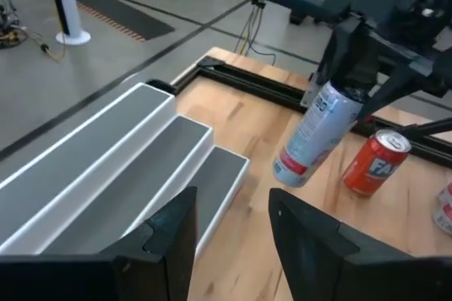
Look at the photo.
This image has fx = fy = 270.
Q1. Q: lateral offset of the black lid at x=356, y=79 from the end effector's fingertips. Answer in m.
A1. right: 0.164m

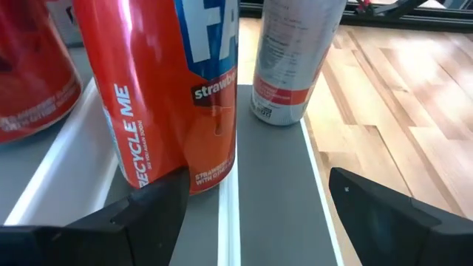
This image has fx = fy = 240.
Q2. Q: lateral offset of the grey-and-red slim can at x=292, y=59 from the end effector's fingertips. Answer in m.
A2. right: 0.029m

